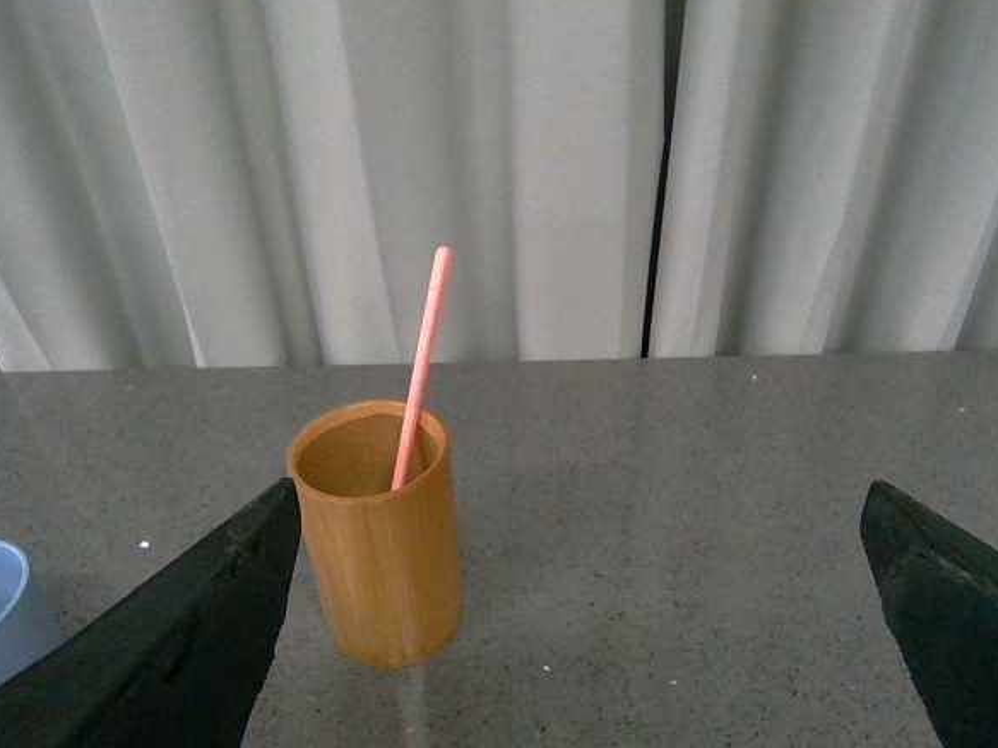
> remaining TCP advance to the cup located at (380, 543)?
Approximately 16 centimeters.
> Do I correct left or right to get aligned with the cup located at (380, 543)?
Left.
